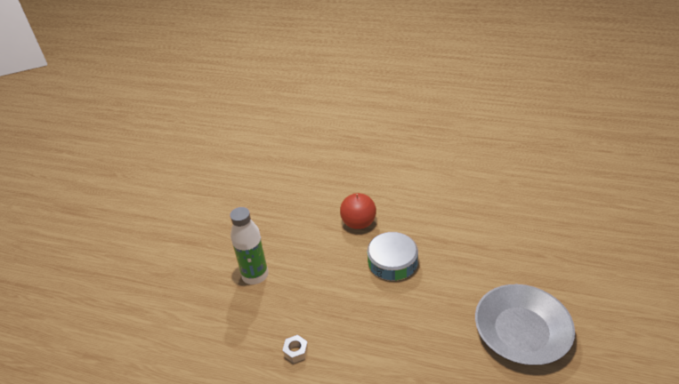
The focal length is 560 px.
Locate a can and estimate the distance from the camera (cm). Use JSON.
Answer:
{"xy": [392, 256], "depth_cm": 91.5}

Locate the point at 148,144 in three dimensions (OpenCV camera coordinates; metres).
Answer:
(-0.432, -0.107, 1.261)

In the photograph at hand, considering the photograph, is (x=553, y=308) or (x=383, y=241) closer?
(x=553, y=308)

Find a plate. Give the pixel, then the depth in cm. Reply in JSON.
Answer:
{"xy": [525, 324], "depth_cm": 83.7}

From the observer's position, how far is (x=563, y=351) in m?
0.78

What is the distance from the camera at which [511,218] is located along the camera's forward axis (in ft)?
3.32

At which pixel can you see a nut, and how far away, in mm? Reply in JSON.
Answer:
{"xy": [295, 343], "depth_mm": 834}

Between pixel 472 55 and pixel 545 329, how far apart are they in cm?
85.9

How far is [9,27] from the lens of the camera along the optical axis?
1.49 metres

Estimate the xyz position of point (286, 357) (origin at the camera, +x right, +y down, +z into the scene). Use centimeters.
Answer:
(-7.7, 24.5, 82.3)

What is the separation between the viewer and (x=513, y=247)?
958 millimetres

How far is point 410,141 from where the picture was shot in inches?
47.43

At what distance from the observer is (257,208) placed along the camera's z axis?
107.6cm

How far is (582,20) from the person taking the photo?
62.28 inches

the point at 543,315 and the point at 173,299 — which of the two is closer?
the point at 543,315

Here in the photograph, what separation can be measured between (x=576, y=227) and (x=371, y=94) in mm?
589

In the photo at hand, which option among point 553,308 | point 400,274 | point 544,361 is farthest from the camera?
point 400,274

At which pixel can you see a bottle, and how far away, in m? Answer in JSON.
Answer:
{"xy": [247, 247], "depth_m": 0.877}

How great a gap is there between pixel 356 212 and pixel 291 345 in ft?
0.85

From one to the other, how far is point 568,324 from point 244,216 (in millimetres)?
507

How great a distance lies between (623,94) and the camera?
128.8 cm
